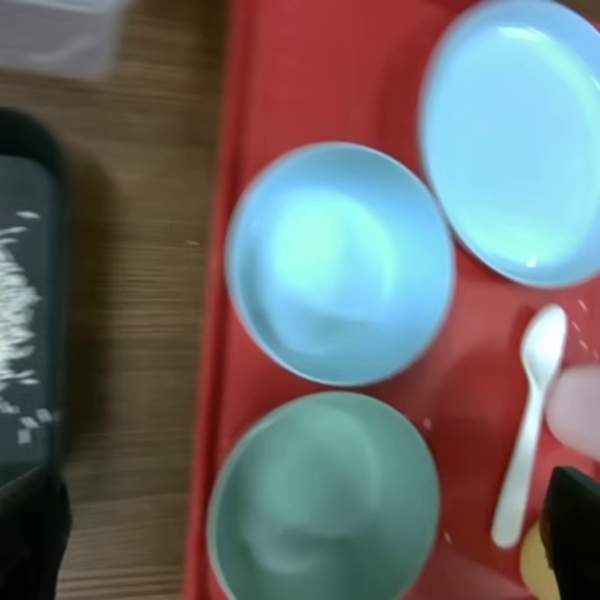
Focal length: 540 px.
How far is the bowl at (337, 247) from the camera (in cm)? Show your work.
True size ≈ 12.1 cm
Edges: (235, 211), (444, 316)
Size in pixels = √((444 - 235)² + (316 - 211)²) = 234 px
Distance = focal length · true size / size in pixels = 540 · 12.1 / 234 = 27.9 cm
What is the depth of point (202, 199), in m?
0.290
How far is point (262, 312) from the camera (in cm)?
29.4
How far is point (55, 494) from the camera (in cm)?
9.2
